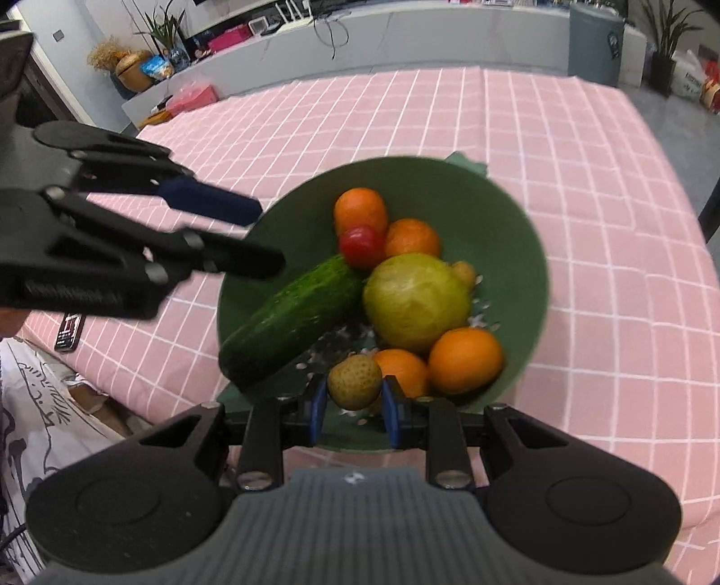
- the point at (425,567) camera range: 34mm.
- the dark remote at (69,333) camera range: 366mm.
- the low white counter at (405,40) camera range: 1254mm.
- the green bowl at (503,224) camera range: 197mm.
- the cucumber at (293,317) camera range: 183mm.
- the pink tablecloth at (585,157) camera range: 288mm.
